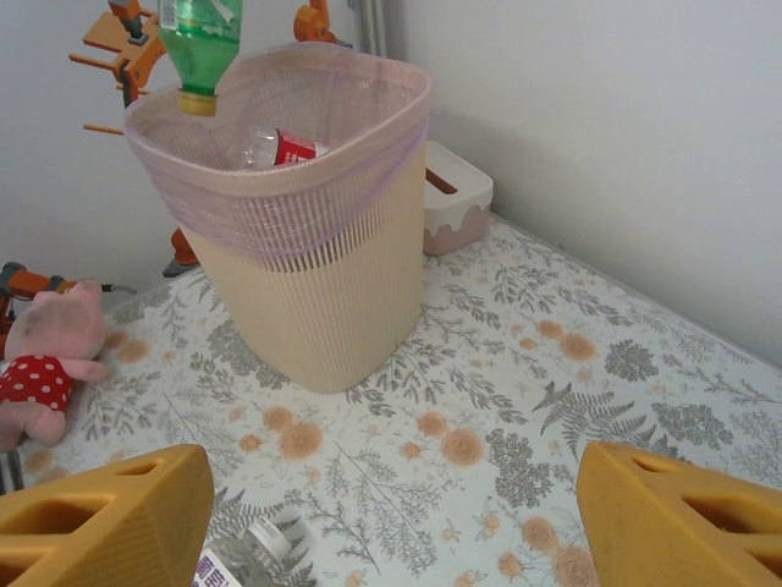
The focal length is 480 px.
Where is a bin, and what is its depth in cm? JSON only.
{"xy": [308, 247], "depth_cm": 40.7}
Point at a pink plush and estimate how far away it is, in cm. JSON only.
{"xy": [58, 335], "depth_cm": 57.6}
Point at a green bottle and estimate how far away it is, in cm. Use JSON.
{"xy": [199, 29], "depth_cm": 37.3}
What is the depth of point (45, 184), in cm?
63.4
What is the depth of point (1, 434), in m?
0.515
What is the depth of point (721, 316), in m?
0.604
